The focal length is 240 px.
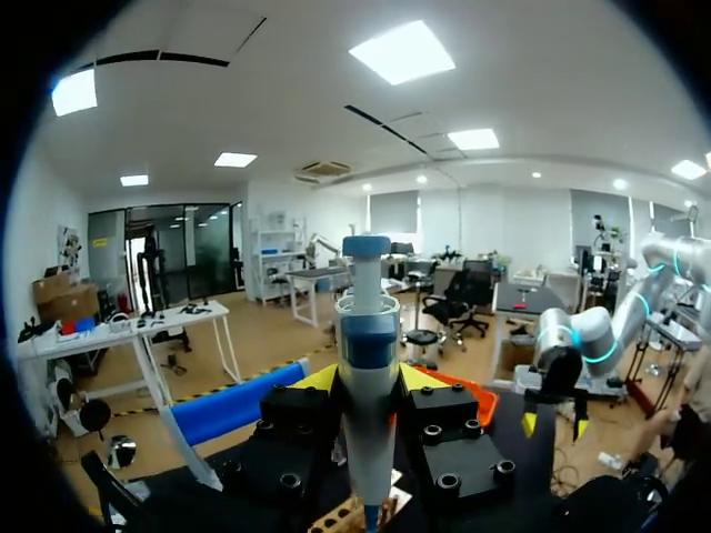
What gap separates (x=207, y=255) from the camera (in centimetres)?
472.6

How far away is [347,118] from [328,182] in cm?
284.1

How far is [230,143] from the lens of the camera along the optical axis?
2.393 m

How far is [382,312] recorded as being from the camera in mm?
85

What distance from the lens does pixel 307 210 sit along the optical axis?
526.4 centimetres

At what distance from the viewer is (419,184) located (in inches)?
193.64

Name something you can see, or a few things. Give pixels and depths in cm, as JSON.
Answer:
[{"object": "pipette", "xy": [367, 333], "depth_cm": 7.9}]

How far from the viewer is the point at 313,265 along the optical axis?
517.1 cm

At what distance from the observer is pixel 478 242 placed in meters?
4.753

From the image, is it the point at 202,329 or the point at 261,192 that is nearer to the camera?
the point at 202,329

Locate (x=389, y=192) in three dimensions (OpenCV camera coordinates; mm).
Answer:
(567, -2244, 5884)

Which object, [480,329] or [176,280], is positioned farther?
[176,280]

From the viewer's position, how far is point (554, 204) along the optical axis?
141.17 inches

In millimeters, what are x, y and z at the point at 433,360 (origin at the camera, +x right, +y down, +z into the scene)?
(698, 867, 2328)

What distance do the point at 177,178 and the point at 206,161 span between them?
42.37 inches

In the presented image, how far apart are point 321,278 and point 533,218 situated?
4.332 metres

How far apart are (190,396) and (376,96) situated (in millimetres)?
3207

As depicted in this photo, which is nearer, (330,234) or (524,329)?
(524,329)
